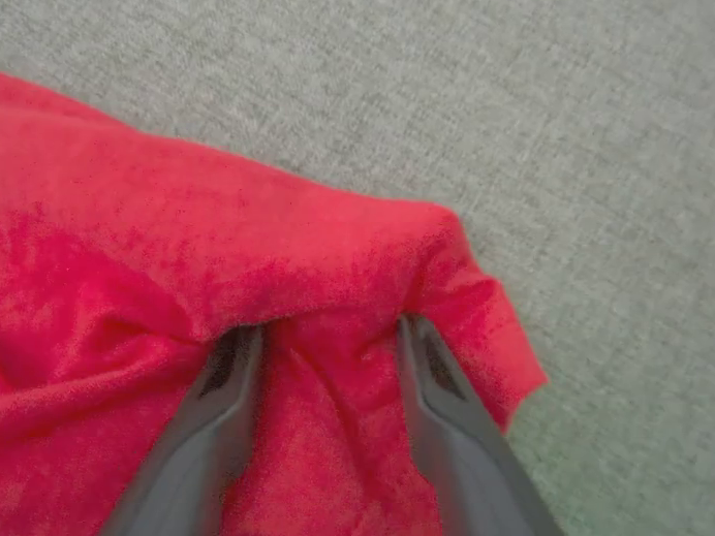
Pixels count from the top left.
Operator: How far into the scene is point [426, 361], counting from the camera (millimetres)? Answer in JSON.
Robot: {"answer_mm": 91}
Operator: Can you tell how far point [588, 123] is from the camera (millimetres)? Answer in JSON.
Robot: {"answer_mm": 115}
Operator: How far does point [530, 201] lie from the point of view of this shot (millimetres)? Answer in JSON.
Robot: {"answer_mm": 109}
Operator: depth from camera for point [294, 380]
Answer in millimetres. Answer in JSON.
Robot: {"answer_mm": 100}
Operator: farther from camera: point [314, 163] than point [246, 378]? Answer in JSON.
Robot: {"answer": true}
